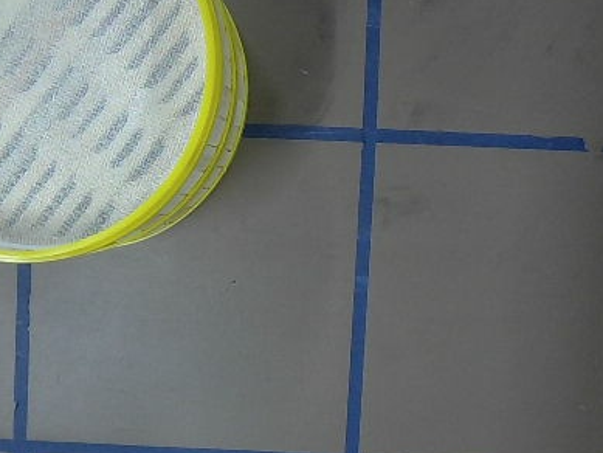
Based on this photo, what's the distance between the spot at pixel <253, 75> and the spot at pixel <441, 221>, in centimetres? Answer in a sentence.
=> The vector from the spot at pixel <253, 75> to the spot at pixel <441, 221> has a length of 16.8 cm.
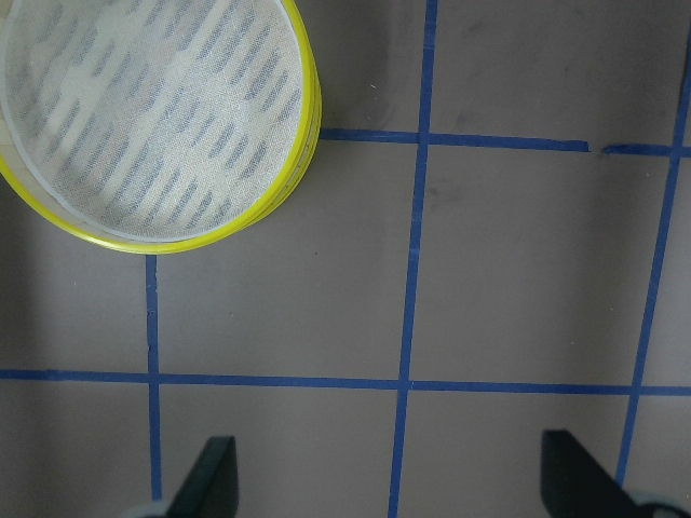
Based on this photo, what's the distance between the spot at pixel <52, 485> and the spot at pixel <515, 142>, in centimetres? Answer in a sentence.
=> The vector from the spot at pixel <52, 485> to the spot at pixel <515, 142> has a length of 56.6 cm.
